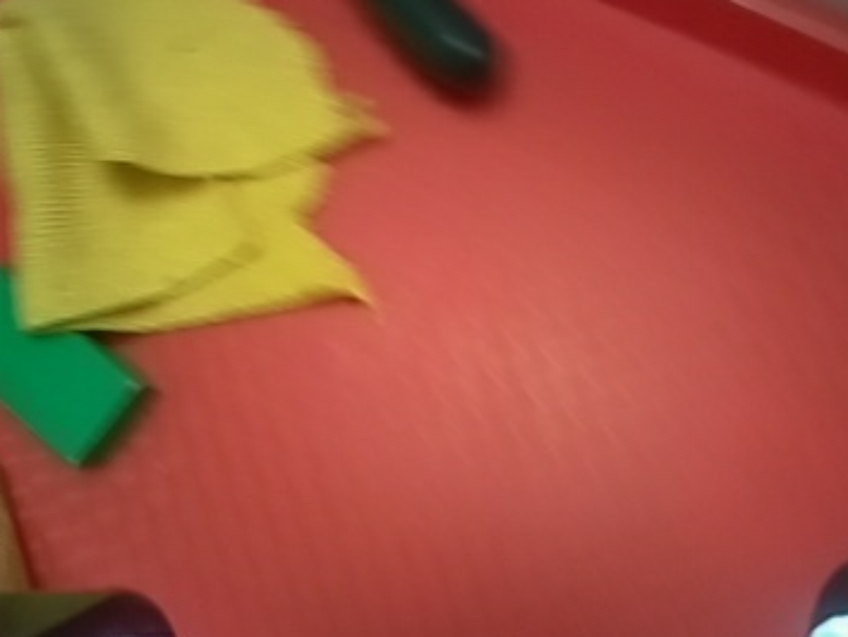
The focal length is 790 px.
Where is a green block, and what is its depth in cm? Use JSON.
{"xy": [41, 362], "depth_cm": 22.3}
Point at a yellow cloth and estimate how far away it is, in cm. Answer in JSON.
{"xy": [154, 140], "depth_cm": 23.2}
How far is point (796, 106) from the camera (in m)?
0.24
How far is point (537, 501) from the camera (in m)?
0.22
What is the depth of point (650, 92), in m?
0.24
